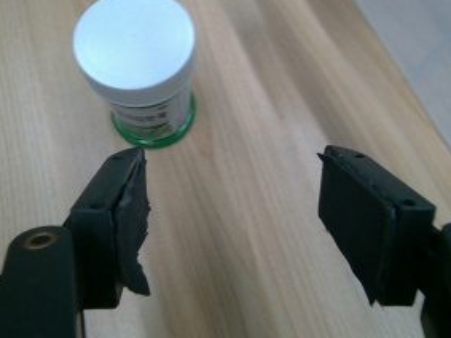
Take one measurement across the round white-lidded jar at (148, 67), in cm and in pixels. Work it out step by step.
True size ≈ 3.6 cm
Edge pixels: (82, 67), (193, 67)
Size in pixels = 193 − 82 = 111 px
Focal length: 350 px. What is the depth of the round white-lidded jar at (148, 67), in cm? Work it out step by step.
Depth = focal length × true size ÷ size in pixels = 350 × 3.6 ÷ 111 = 11.4 cm
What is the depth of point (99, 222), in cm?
6.8
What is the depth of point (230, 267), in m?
0.141
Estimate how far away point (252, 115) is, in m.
0.164
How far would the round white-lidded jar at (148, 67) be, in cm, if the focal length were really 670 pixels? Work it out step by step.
Depth = focal length × true size ÷ size in pixels = 670 × 3.6 ÷ 111 = 21.7 cm
